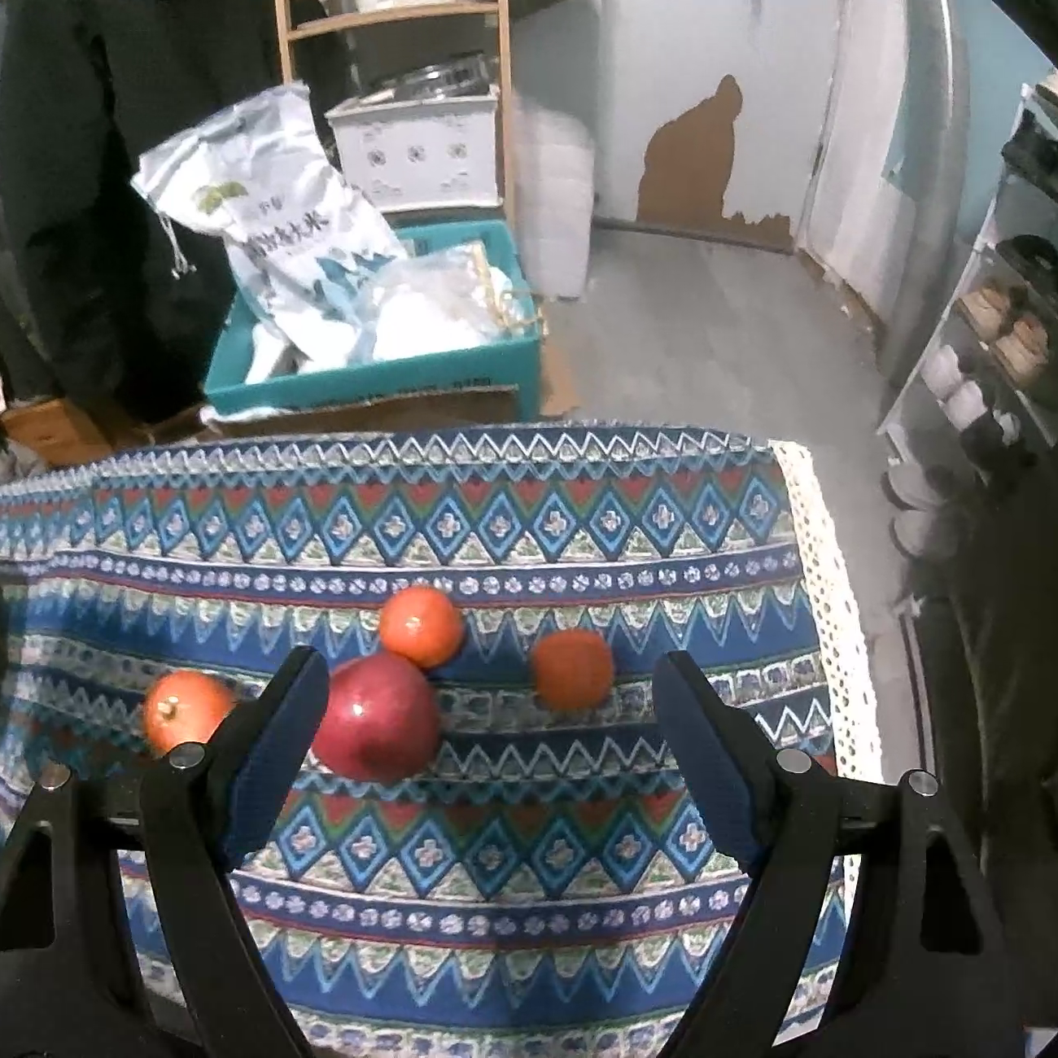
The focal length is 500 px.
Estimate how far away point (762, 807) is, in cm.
6.1
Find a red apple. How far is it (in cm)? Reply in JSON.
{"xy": [378, 717], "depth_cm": 21.4}
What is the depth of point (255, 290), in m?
0.47
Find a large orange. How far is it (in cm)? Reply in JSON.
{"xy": [186, 709], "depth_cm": 22.4}
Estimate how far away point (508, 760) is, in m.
0.26
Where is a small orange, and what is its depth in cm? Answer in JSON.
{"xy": [573, 668], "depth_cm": 24.6}
